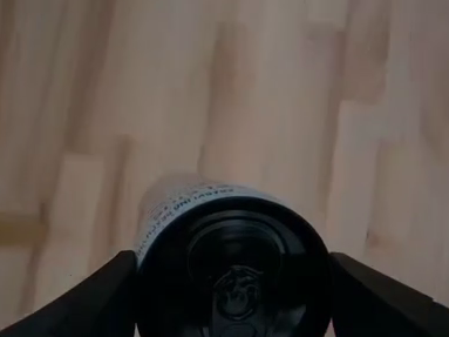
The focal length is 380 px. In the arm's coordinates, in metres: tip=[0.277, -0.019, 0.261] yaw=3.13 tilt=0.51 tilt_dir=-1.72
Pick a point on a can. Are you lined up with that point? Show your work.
Can: at (232, 305)
Going straight down, the gripper lands at: (240, 275)
Offset right in the picture ≈ -0.005 m
Offset up in the picture ≈ -0.007 m
Picture right, in the arm's axes = (cos(yaw), sin(yaw)) = (cos(3.13), sin(3.13)) = (-1.000, 0.012)
Picture up, in the arm's axes = (-sin(yaw), cos(yaw)) = (-0.012, -1.000)
Move = offset right × picture right + offset up × picture up = -0.005 × (-1.000, 0.012) + (-0.007) × (-0.012, -1.000) = (0.005, 0.007) m
Goal = tip + move = (0.277, -0.019) + (0.005, 0.007) = (0.282, -0.012) m
Length of the move = √(0.005² + 0.007²) = 0.009 m
Lined up (within 0.02 m)? 0.009 < 0.02, so yes
